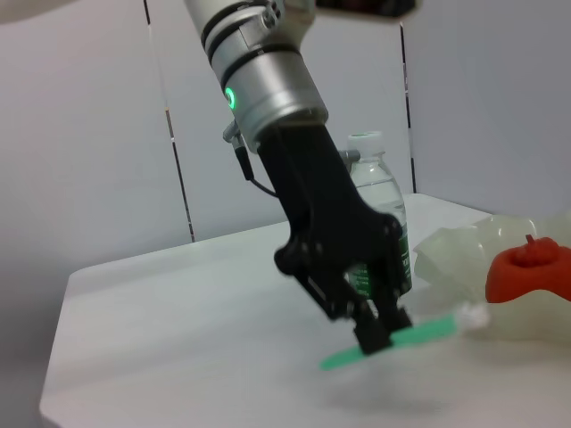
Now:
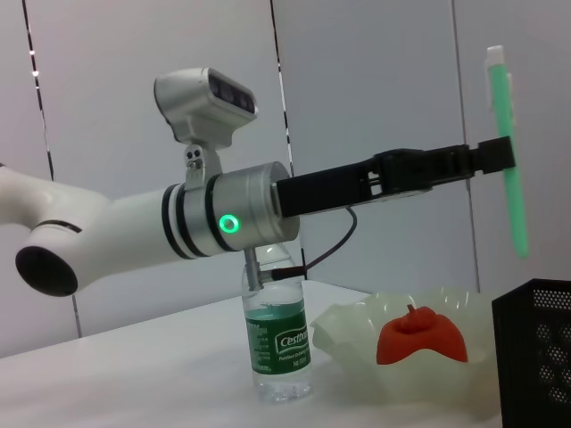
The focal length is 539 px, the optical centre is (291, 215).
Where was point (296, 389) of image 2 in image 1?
hidden
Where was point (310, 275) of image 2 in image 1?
[418, 188]
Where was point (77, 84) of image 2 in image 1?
out of view
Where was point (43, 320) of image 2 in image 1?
[158, 225]
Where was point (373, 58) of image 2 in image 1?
out of view
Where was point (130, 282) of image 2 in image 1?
[237, 191]
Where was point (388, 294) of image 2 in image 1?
[505, 219]
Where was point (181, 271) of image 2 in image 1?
hidden
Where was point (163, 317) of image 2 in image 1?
[268, 227]
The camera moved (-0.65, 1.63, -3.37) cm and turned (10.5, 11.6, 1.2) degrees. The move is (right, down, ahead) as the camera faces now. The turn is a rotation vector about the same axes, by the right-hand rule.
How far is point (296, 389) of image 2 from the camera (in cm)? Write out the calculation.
In image 1: hidden, so can't triangulate
Estimated depth ≈ 52.9 cm
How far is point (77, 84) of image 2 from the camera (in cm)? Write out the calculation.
In image 1: out of view, so can't triangulate
Estimated depth ≈ 86.2 cm
